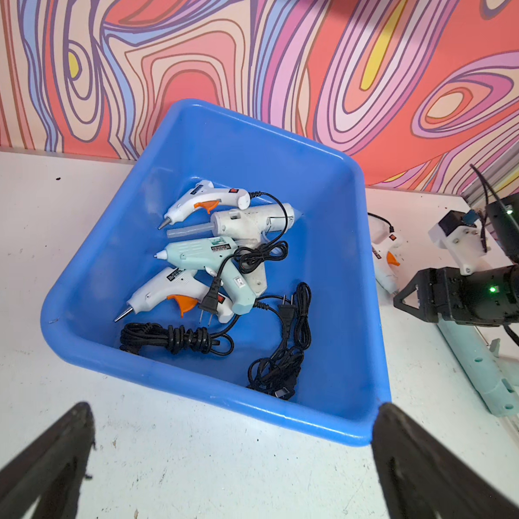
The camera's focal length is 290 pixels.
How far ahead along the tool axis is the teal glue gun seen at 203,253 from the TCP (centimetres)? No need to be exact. 29
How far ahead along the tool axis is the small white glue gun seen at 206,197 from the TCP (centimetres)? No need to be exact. 40
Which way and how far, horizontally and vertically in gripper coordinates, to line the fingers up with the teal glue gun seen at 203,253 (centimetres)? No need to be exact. left: 4, then down: 9
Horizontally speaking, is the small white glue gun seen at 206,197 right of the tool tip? No
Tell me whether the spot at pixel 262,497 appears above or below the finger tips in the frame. Below
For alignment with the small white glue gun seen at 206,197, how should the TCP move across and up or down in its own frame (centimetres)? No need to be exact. left: 4, then down: 5
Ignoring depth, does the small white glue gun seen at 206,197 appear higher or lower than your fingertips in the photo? Higher
